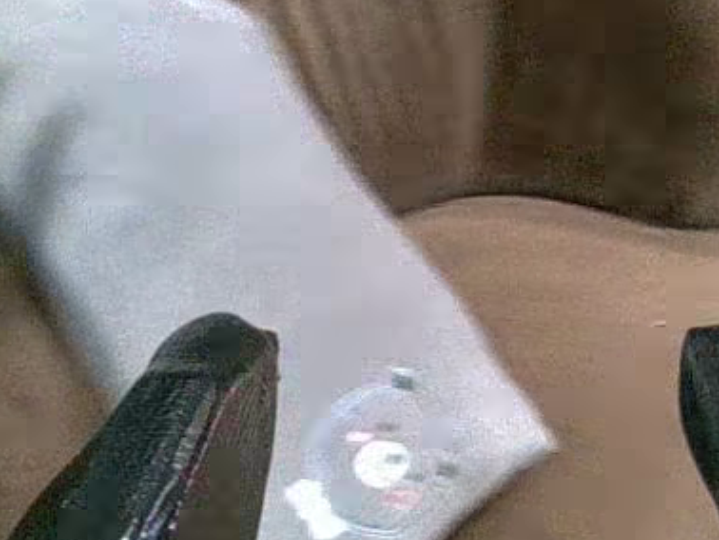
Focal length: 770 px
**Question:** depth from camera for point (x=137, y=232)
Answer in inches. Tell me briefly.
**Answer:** Maybe 17.6 in.

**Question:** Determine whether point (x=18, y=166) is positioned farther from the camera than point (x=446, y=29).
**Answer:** no

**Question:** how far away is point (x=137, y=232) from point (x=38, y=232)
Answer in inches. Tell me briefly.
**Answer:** About 2.1 in, straight-line.

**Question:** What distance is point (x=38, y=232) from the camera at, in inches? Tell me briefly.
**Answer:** Estimated at 17.5 in.

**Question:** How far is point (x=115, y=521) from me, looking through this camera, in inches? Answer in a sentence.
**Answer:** Its depth is about 2.4 in.

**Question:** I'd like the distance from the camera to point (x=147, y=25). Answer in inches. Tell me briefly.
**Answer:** Roughly 19.2 in from the viewpoint.

